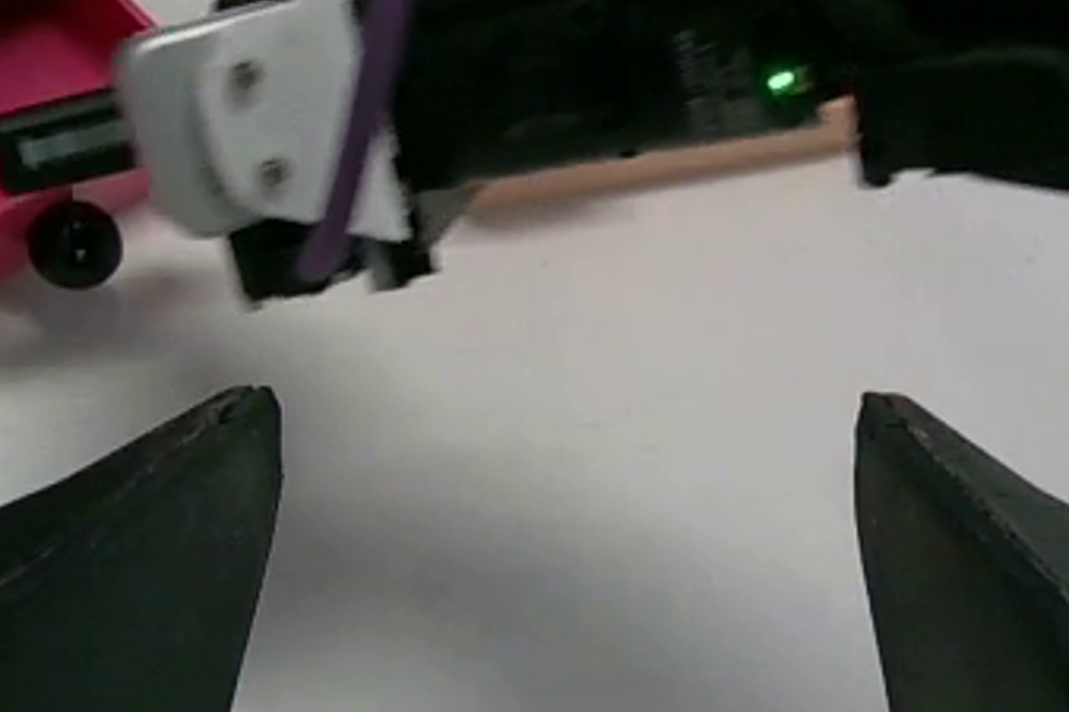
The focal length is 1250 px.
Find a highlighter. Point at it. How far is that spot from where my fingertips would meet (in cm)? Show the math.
Where the fingertips would meet: pixel (560, 418), depth ≈ 14.9 cm
Highlighter: pixel (61, 140), depth ≈ 35.4 cm
Ahead = object depth - fingertip depth = 35.4 - 14.9 = 20.5 cm
Right of the fingertips ≈ -15.0 cm
Down from the fingertips ≈ -5.6 cm
Total distance = sqrt(ahead^2 + right^2 + down^2) = sqrt(20.5^2 + (-15.0)^2 + (-5.6)^2) = 26.0 cm
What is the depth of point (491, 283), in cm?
53.9
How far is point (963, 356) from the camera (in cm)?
66.8
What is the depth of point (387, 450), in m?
0.466
